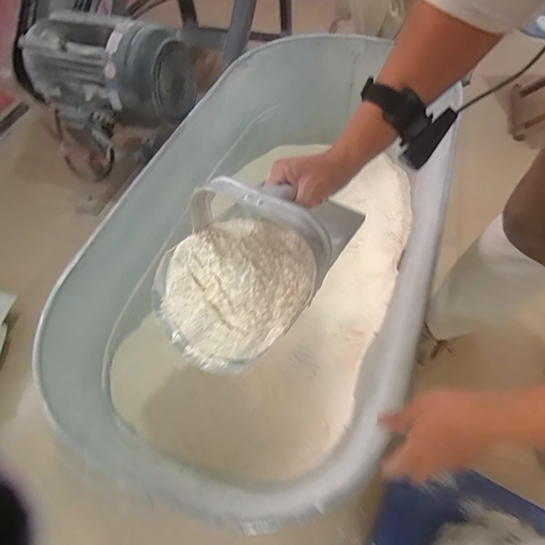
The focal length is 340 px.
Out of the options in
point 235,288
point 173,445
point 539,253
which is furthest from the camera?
point 173,445

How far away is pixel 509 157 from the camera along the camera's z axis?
1.253 m

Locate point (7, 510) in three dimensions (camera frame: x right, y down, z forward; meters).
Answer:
(-0.574, 0.515, 0.739)

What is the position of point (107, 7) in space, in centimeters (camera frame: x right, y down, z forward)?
(-53.8, -86.5, 111.5)

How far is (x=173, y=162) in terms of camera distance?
772 millimetres

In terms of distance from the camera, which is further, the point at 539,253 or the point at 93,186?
the point at 93,186

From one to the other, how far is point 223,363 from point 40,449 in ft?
2.614

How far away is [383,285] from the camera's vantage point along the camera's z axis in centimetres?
81.9

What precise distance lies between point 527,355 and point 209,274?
30.78 inches

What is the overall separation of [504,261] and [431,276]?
15.8 cm

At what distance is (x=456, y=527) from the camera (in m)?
0.552

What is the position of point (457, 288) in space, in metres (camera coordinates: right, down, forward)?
(0.392, 0.034, 0.723)

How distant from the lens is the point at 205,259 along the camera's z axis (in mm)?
385

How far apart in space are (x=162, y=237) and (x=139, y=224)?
7.4cm

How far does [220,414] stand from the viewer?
760mm

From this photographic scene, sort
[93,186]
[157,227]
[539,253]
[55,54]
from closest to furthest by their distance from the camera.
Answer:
[539,253] → [157,227] → [55,54] → [93,186]

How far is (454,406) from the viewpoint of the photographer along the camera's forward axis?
330 millimetres

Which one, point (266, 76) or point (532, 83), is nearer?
point (266, 76)

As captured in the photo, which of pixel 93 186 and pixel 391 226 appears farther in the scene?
pixel 93 186

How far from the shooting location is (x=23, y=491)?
0.783m

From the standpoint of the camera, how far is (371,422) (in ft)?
1.780

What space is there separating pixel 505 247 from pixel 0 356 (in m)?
1.179

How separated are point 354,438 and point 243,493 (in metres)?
0.201
